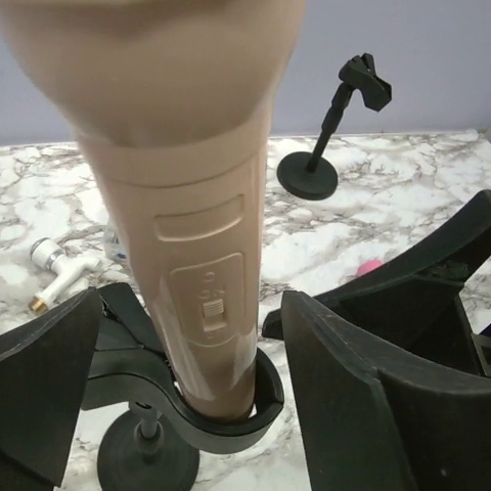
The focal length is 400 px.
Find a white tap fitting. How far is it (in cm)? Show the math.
Position in the image: (48, 256)
Edges: (33, 245), (68, 287)
Apparent size = √((68 - 33)² + (287 - 245)²) = 55 px
True size ≈ 7.2 cm
Depth = focal length · true size / apparent size = 400 · 7.2 / 55 = 52.4 cm
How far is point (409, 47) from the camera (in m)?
0.68
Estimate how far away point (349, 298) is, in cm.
19.2
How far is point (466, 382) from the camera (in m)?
0.07
